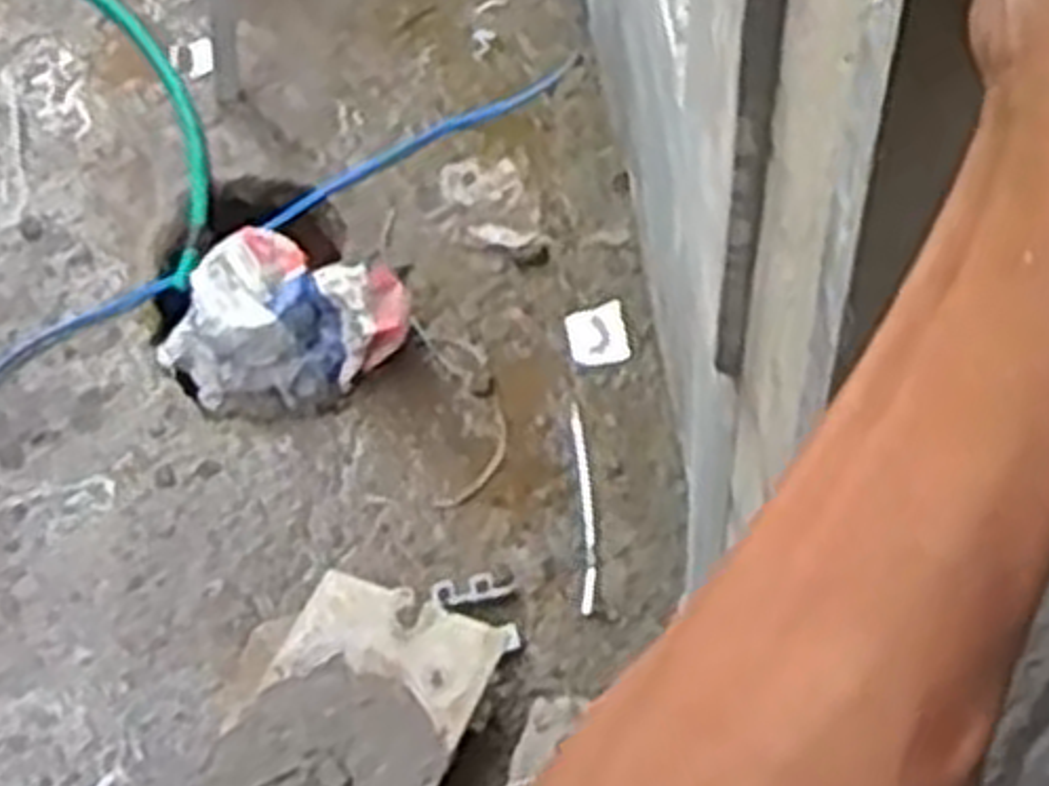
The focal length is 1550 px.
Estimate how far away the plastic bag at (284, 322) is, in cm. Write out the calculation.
Endpoints: (162, 340), (407, 340)
Physical span ≈ 27.4 cm
Span in the image = 407 − 162 = 245 px
Distance = focal length × physical span / span in the image = 1550 × 27.4 / 245 = 173.3 cm
